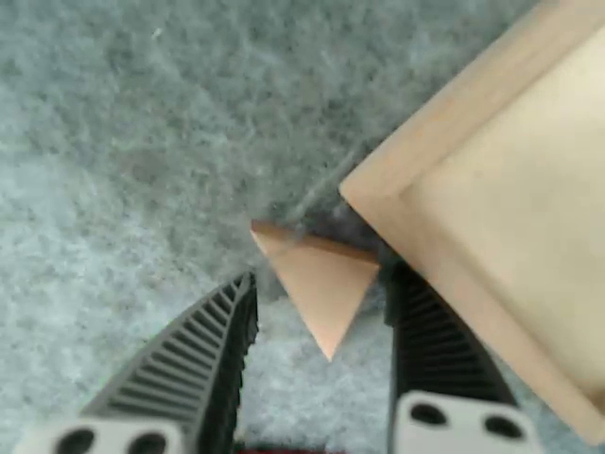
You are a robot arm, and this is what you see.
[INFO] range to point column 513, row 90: 3.8 inches
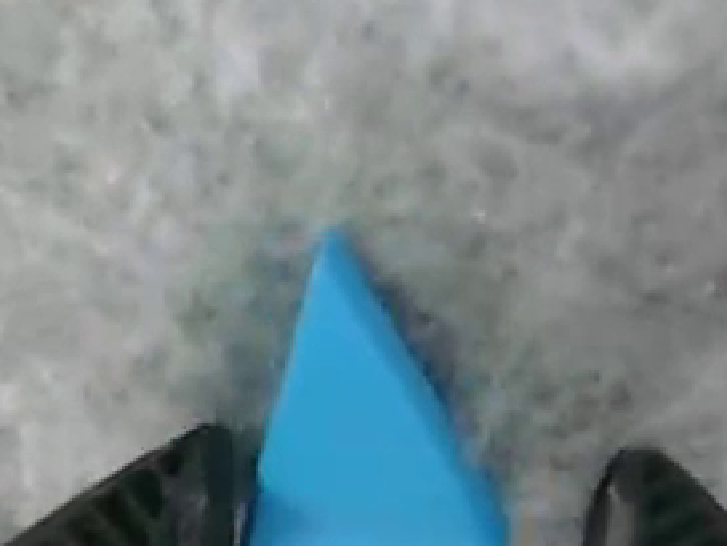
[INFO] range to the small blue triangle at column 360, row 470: 4.4 inches
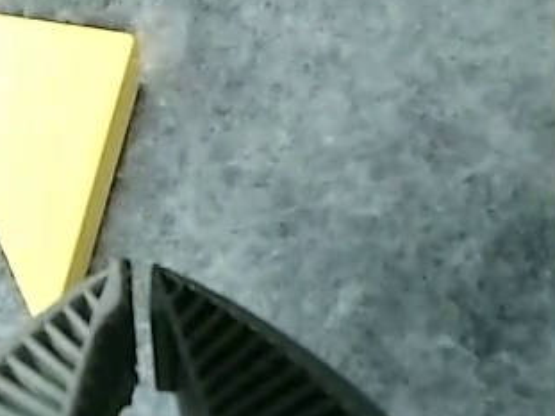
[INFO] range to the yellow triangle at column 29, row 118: 6.8 inches
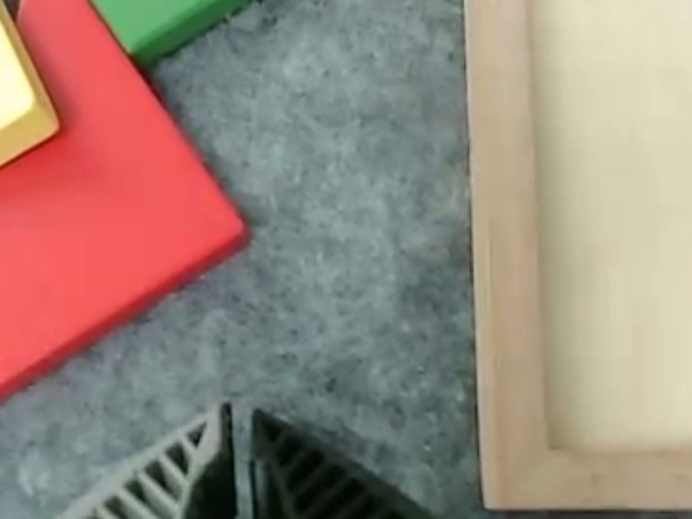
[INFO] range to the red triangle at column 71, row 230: 5.7 inches
